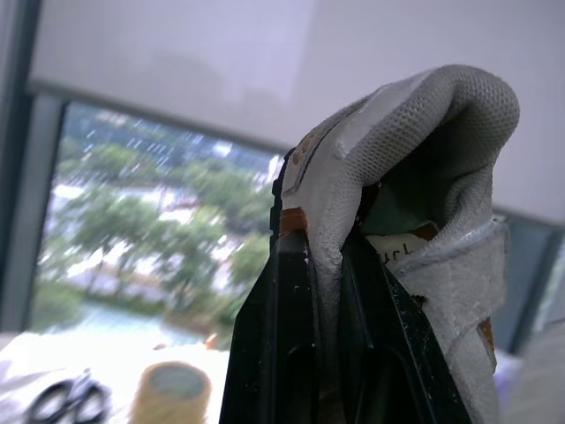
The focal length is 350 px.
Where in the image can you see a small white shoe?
(424, 177)

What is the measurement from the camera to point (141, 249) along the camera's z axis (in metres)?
0.775

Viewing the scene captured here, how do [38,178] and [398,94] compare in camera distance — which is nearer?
[398,94]

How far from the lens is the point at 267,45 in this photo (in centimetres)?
66.9

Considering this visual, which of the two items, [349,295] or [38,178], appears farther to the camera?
[38,178]

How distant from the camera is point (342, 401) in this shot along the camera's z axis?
2.91 inches

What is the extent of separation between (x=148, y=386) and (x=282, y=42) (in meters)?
0.629

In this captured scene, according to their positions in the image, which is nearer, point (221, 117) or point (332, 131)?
point (332, 131)

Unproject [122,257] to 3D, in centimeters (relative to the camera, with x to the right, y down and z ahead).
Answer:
(-36.5, 10.9, 76.7)

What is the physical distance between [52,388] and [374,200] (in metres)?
0.511

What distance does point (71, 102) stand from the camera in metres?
0.662

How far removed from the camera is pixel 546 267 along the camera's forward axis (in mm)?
905

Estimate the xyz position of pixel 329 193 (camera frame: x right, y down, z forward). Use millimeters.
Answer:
(10, -4, 79)

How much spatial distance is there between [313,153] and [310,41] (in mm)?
668

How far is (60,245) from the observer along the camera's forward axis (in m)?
0.721

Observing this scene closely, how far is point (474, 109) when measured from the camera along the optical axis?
78 millimetres

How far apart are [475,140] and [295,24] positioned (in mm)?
675

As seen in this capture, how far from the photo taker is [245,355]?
0.203 ft
